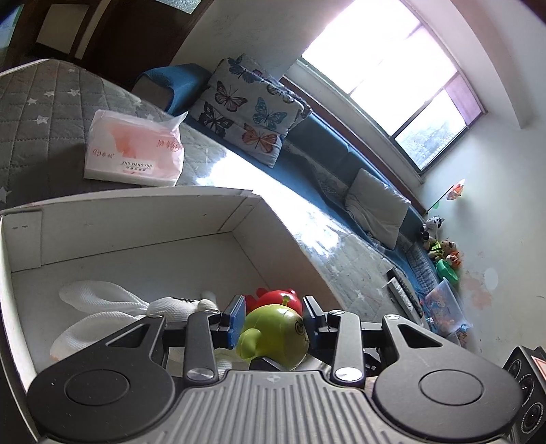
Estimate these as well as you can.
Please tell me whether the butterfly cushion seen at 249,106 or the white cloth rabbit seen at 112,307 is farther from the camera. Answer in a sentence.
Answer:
Checking the butterfly cushion seen at 249,106 against the white cloth rabbit seen at 112,307, the farther from the camera turns out to be the butterfly cushion.
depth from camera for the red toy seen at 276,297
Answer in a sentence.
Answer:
The estimated depth of the red toy seen at 276,297 from the camera is 22.6 cm.
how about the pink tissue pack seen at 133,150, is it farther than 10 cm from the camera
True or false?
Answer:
True
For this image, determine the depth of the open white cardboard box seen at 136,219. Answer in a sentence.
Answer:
From the viewpoint of this photo, the open white cardboard box seen at 136,219 is 19.4 cm away.
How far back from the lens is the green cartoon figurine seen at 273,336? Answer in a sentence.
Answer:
The distance from the camera to the green cartoon figurine seen at 273,336 comes out to 13.9 cm.
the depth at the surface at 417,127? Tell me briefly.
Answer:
The depth at the surface at 417,127 is 245.5 cm.
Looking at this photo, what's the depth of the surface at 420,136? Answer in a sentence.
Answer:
The distance from the camera to the surface at 420,136 is 251.1 cm.
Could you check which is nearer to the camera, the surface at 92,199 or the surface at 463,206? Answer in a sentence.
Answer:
Weighing the surface at 92,199 against the surface at 463,206 for camera distance, the nearer is the surface at 92,199.
